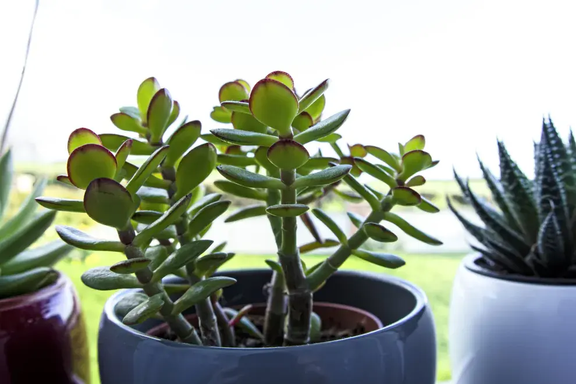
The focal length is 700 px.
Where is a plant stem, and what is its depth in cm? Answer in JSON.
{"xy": [193, 278], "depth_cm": 30.5}
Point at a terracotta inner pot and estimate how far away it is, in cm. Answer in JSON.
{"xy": [320, 309], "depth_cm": 36.4}
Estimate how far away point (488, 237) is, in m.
0.370
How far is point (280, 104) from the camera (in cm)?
25.0
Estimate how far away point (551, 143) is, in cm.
36.8
